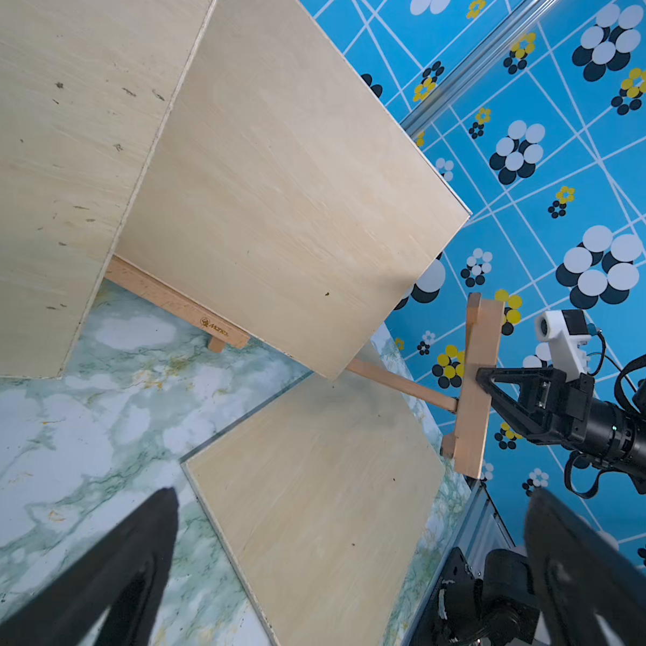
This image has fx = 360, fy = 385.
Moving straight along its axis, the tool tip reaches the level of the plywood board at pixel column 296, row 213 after 33.8 centimetres.
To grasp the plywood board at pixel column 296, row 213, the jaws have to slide left.
